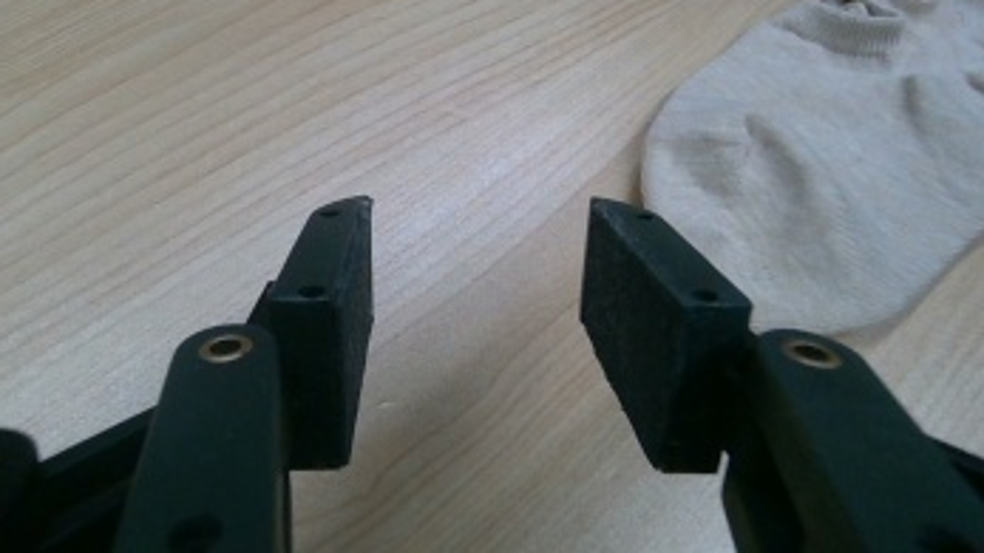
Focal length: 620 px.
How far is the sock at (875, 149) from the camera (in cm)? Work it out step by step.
Real span ≈ 8.8 cm
Endpoints: (765, 24), (965, 252)
Span in the image = √((965 - 765)² + (252 - 24)²) = 303 px
Depth = focal length × real span / span in the image = 620 × 8.8 / 303 = 18.0 cm
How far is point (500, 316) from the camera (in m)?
0.14
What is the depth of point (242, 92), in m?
0.18
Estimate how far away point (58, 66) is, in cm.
17.7
